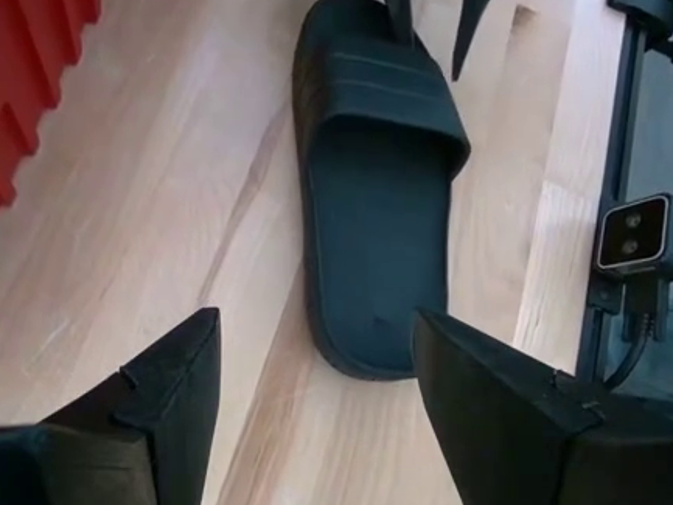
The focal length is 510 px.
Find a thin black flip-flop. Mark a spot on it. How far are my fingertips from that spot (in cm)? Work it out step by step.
Where the fingertips would meet: at (319, 324), depth ≈ 11.0 cm
Thin black flip-flop: at (381, 137), depth ≈ 30.3 cm
Forward = object depth − fingertip depth = 30.3 − 11.0 = 19.3 cm
Right of the fingertips ≈ 5.5 cm
Down from the fingertips ≈ -7.9 cm
Distance = √(forward² + right² + down²) = √(19.3² + 5.5² + (-7.9)²) = 21.6 cm
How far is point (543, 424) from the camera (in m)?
0.064
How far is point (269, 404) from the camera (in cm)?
27.1
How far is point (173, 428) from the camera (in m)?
0.068
